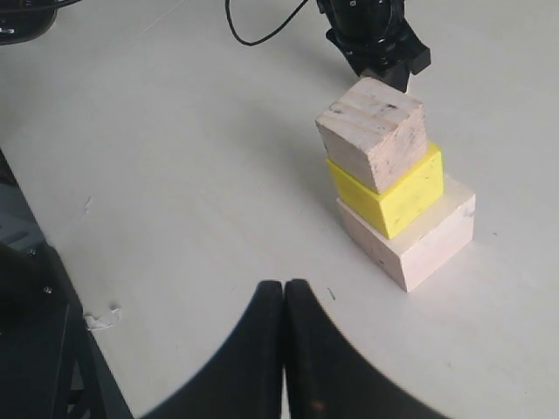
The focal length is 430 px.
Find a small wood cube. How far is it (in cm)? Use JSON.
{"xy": [373, 133], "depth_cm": 27.3}
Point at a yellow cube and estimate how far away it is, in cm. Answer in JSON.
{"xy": [389, 211], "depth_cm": 31.6}
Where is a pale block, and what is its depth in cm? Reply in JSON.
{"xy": [410, 257], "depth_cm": 34.8}
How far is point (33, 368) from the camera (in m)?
0.478
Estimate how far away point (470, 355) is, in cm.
35.6
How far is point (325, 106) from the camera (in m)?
0.568
